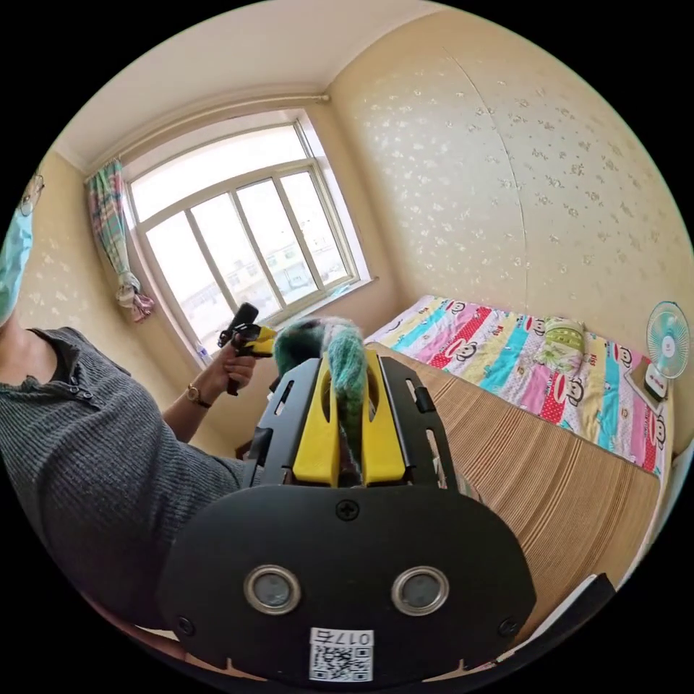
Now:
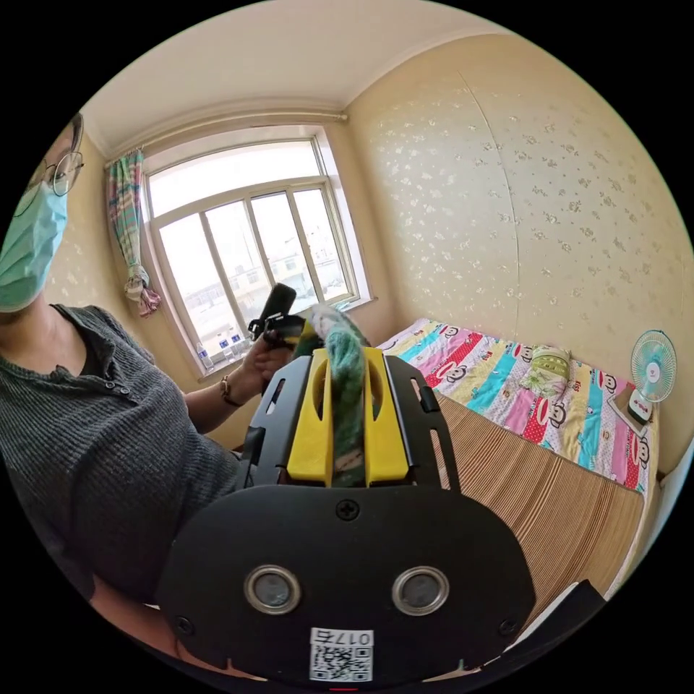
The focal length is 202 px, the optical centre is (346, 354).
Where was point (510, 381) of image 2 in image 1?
[523, 356]
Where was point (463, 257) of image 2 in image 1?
[465, 228]
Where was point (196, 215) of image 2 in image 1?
[182, 213]
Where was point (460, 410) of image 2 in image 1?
[473, 391]
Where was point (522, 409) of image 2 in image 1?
[538, 387]
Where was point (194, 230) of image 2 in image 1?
[182, 229]
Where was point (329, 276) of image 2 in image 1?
[328, 262]
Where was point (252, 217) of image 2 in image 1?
[240, 209]
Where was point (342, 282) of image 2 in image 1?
[341, 266]
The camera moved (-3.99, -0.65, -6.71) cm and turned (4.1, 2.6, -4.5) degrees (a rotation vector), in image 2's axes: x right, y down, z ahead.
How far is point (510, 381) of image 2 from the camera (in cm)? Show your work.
Same point in image 1: (523, 356)
Lens distortion: too large to triangulate
Estimated depth: about 97.7 cm
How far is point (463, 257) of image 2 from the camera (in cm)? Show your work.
Same point in image 1: (465, 228)
Lens distortion: too large to triangulate
Estimated depth: about 131.3 cm
